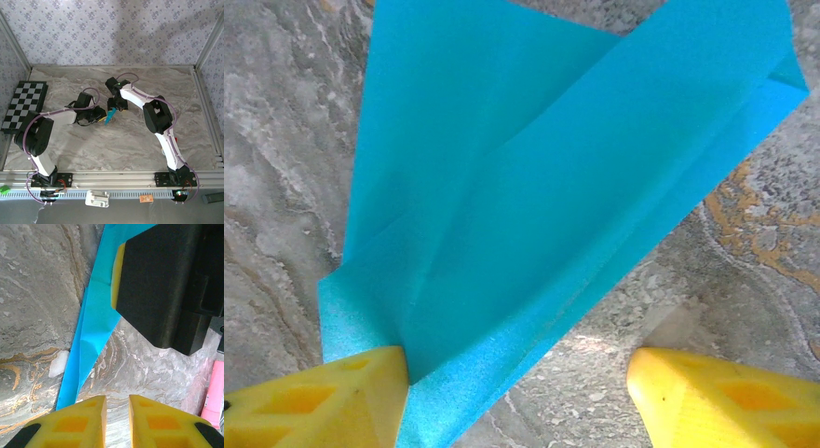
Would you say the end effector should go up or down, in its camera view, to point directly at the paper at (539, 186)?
up
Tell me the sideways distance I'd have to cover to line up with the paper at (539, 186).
right 0.1 in
